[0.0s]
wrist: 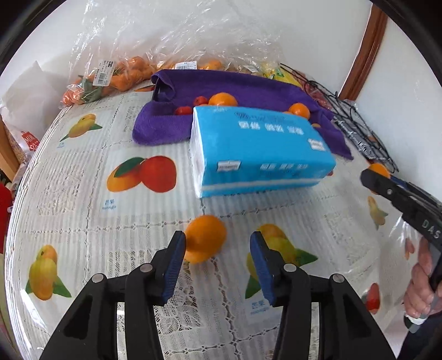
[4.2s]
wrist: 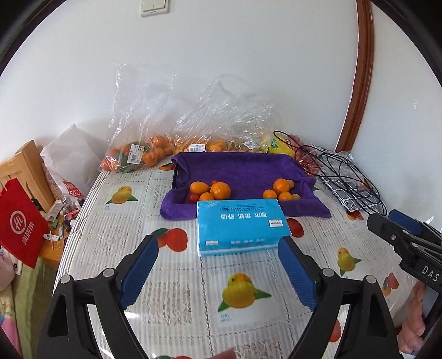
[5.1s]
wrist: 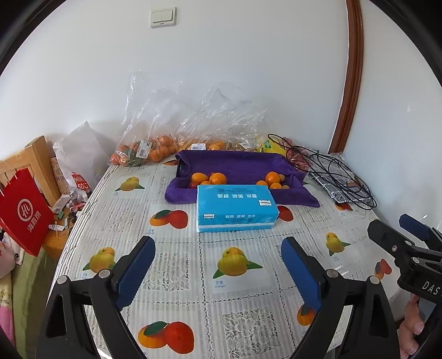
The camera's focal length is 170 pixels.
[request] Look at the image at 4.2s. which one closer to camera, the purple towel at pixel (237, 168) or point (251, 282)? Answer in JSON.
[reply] {"estimate": "point (251, 282)"}
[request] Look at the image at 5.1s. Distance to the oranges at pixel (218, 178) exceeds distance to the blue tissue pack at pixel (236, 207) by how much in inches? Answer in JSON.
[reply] {"estimate_in": 4.0}
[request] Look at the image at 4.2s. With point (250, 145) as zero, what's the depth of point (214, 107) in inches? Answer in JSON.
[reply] {"estimate_in": -3.0}
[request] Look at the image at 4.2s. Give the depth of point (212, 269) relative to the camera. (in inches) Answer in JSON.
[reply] {"estimate_in": 10.5}
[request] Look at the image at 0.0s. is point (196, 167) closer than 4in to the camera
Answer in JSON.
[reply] {"estimate": false}
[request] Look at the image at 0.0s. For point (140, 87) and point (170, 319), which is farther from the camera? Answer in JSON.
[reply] {"estimate": "point (140, 87)"}
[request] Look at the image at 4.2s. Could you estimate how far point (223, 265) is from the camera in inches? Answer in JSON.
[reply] {"estimate_in": 10.8}
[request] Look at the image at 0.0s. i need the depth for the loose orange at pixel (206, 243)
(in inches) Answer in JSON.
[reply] {"estimate_in": 4.2}
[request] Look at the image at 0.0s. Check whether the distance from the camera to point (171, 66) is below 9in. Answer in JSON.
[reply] {"estimate": false}
